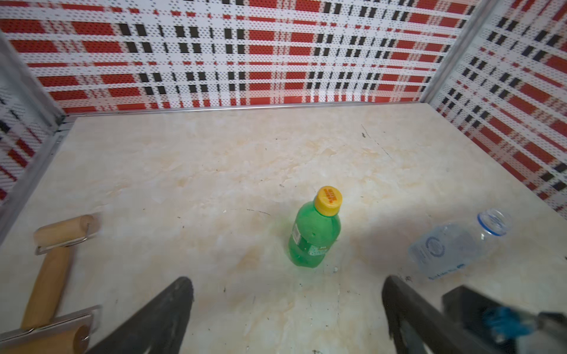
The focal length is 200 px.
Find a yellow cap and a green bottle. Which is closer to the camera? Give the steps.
Yellow cap: at (329, 200), depth ≈ 22.0 cm
Green bottle: at (314, 236), depth ≈ 24.8 cm
Depths: 22.0 < 24.8
Closer to the camera: yellow cap
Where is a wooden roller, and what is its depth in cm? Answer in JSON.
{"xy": [52, 275], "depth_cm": 26.0}
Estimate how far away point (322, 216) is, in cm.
23.9
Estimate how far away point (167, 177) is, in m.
0.407
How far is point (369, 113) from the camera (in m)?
0.660
